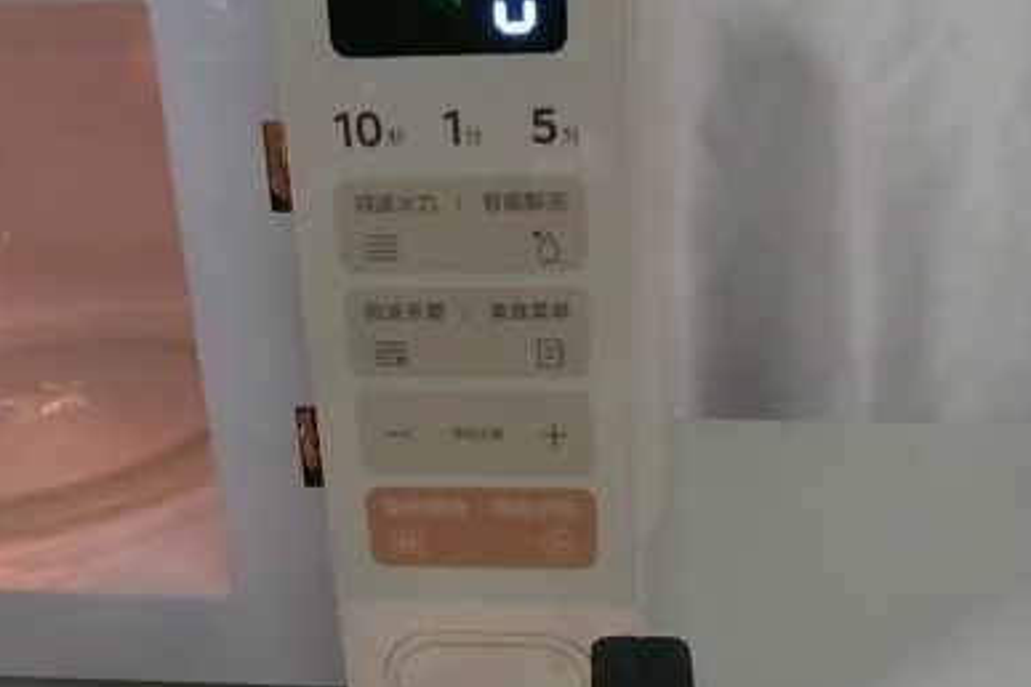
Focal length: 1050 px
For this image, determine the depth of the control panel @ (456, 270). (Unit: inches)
9.8in.
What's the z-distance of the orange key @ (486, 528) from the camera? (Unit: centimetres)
26.9cm.
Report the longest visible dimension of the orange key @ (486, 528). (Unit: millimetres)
59mm.
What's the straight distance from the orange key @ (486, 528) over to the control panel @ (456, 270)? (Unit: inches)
2.7in.
